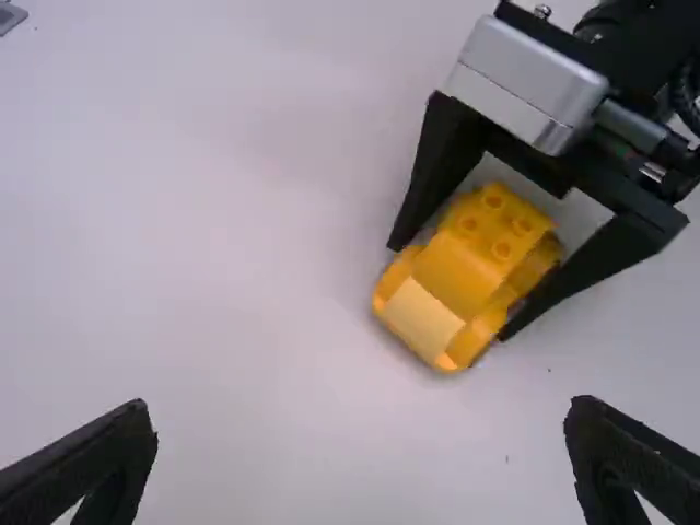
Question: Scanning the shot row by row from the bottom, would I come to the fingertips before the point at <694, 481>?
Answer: No

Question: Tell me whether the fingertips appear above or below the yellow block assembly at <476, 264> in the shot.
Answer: Below

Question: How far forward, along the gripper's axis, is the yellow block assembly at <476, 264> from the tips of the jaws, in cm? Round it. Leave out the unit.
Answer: 10

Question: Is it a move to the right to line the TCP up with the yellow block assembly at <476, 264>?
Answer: Yes

